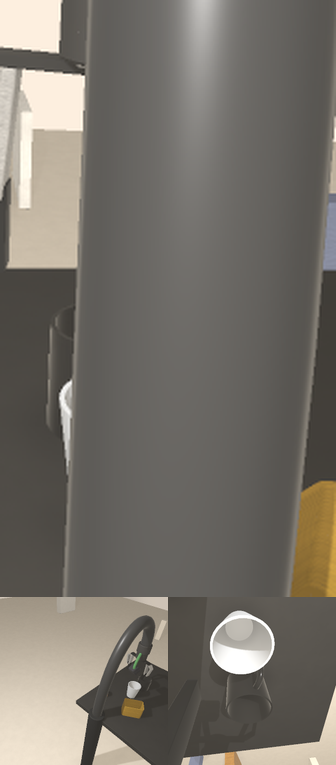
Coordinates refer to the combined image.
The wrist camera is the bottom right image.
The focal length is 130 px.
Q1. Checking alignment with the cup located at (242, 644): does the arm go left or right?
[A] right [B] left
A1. B

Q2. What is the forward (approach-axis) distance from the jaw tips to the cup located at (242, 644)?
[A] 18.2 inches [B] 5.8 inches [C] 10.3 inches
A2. B

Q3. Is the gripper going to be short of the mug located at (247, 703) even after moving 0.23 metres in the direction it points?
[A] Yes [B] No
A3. B

